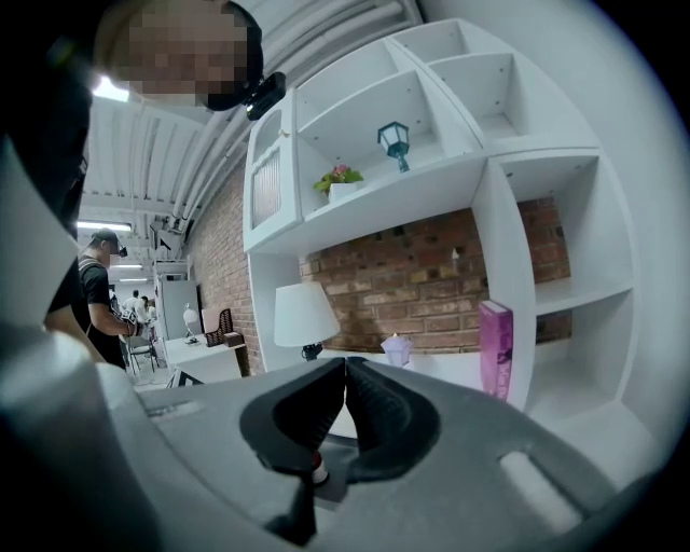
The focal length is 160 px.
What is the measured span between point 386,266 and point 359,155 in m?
0.447

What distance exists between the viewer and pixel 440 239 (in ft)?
1.654

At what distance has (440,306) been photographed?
507 mm

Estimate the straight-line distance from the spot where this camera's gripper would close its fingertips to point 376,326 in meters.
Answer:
0.553

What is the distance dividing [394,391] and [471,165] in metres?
0.347

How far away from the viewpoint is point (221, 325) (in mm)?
1233

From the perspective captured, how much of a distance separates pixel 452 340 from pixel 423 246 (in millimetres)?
343

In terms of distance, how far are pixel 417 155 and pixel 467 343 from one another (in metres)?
0.660

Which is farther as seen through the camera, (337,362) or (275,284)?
(275,284)

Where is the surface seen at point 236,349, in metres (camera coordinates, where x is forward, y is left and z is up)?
(1.220, 0.987, -0.676)

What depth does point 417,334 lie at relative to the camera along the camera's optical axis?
544 mm

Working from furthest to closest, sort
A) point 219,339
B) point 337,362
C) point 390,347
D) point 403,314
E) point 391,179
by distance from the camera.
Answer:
point 219,339 → point 403,314 → point 390,347 → point 391,179 → point 337,362

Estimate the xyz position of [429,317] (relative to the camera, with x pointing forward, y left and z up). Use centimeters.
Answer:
(52.5, -28.9, -15.1)

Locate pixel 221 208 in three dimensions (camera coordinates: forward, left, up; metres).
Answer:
(1.485, 1.402, 0.738)

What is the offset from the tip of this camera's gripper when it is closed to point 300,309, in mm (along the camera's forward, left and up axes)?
(337, 124, -47)

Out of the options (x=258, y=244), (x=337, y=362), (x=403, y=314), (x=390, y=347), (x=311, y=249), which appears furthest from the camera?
(x=311, y=249)

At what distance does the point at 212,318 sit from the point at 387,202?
1646mm

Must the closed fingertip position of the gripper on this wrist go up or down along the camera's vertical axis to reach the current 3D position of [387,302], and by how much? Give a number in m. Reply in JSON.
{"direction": "down", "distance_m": 0.053}

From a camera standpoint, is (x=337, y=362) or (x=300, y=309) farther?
(x=300, y=309)

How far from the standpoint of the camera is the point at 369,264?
63.7 cm

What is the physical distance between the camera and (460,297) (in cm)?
47.4

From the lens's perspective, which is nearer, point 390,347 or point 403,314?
point 390,347

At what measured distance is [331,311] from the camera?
0.507m

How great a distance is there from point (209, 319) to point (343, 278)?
1.348 metres

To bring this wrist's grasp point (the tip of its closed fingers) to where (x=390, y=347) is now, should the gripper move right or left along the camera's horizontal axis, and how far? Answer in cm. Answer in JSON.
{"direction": "right", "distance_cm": 11.8}

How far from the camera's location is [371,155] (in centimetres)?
54.0

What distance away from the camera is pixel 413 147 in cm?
46.0
